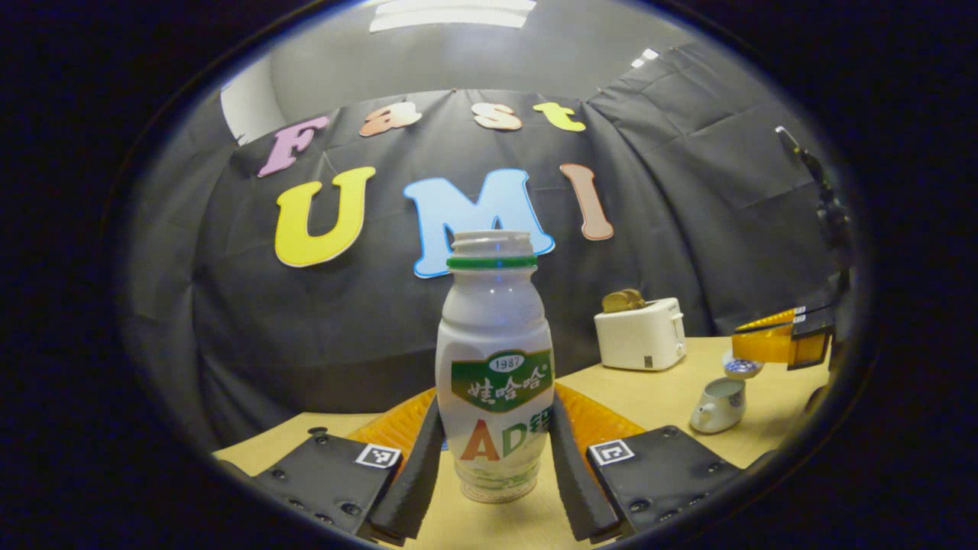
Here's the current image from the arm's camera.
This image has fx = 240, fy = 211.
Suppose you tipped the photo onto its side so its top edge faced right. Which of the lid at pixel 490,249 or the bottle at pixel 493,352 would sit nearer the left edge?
the bottle
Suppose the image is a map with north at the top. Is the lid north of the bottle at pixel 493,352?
yes
